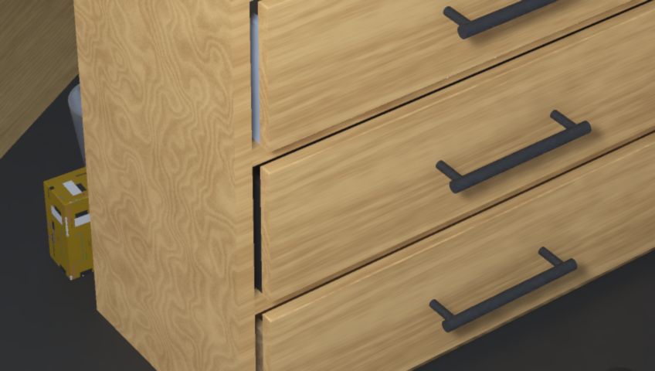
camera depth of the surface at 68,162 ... 2.06 metres
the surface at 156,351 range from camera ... 1.81 metres
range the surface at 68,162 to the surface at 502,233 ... 0.49 metres
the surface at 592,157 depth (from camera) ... 1.83 metres
